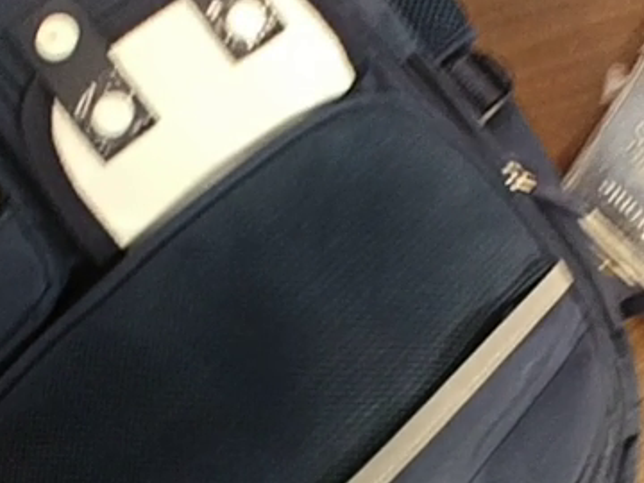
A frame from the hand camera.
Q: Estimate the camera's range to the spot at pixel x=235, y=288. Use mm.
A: 189 millimeters.
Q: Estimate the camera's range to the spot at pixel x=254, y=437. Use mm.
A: 175 millimeters.
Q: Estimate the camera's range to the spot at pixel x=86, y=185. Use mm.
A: 189 millimeters.
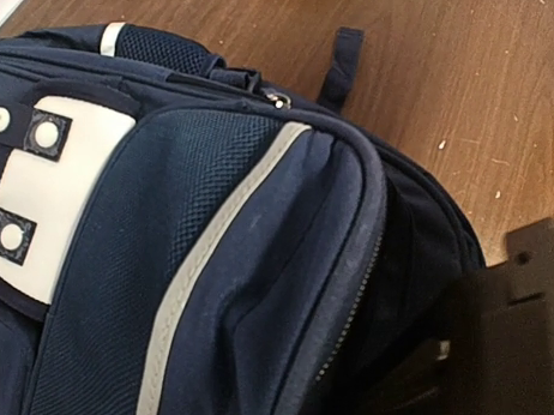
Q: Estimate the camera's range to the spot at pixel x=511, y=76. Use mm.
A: 358 millimeters.
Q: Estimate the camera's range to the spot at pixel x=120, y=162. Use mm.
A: 190 millimeters.
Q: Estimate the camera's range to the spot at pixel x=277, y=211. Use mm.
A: 115 millimeters.
